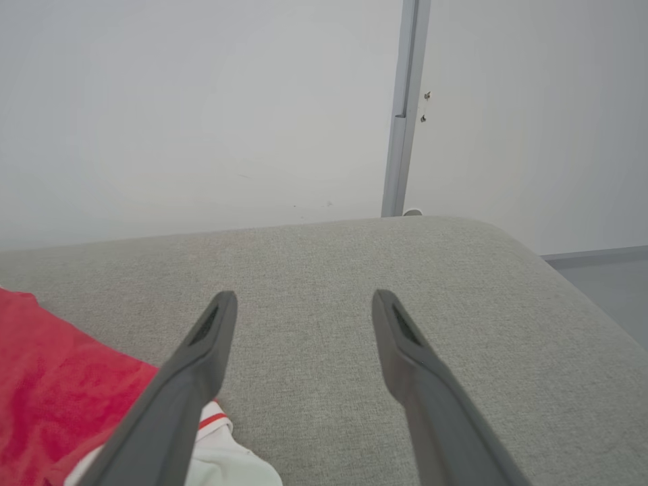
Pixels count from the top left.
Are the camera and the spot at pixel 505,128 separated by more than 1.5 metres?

Nope

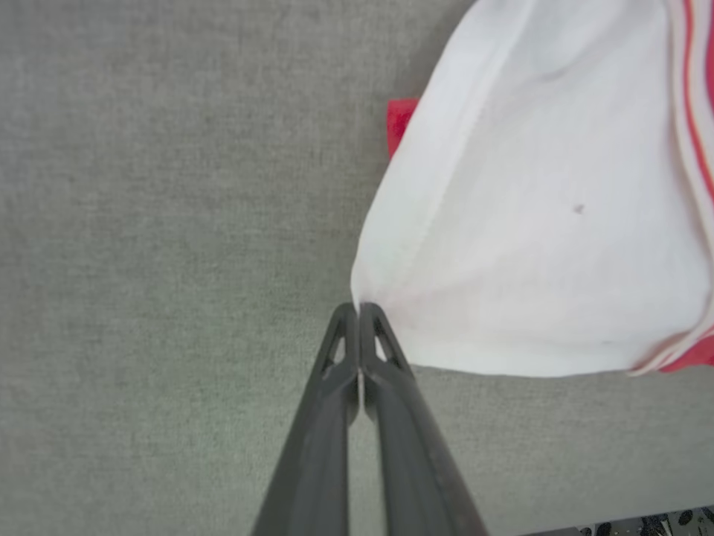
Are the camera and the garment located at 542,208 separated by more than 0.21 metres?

Nope

